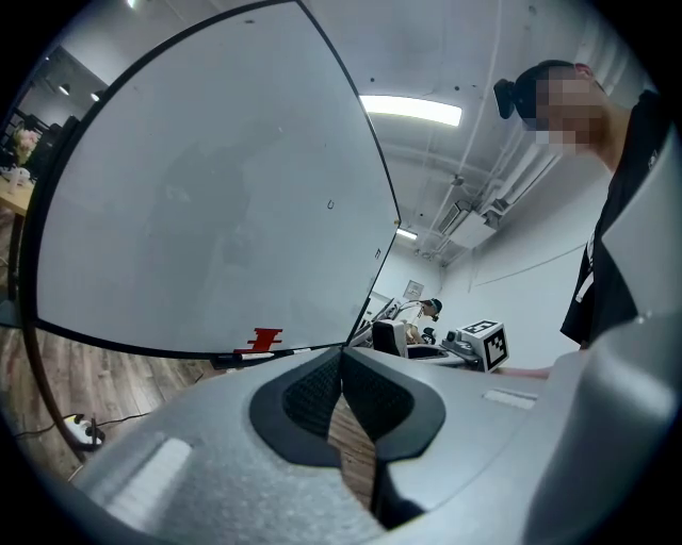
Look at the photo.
[INFO] nearer item, pixel (363,278) vs pixel (459,168): Pixel (363,278).
[INFO] deeper of pixel (419,207) and pixel (467,359): Pixel (419,207).
[INFO] pixel (445,143) depth from viewpoint: 1.77 m.
